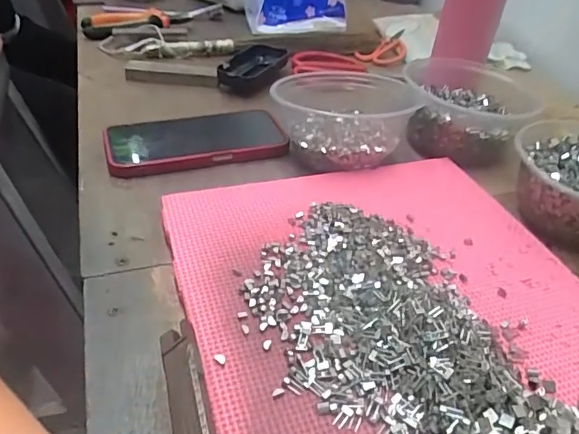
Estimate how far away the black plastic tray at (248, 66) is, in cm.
62.6
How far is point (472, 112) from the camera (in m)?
0.47
